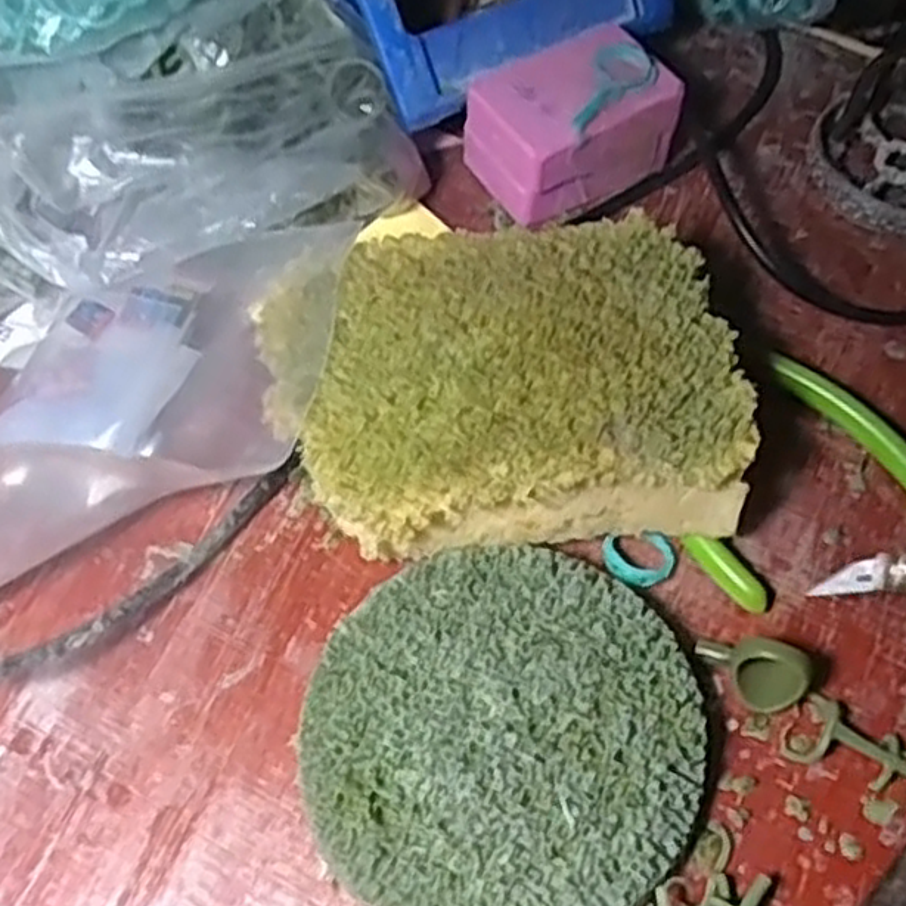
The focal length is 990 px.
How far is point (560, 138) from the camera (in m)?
0.35
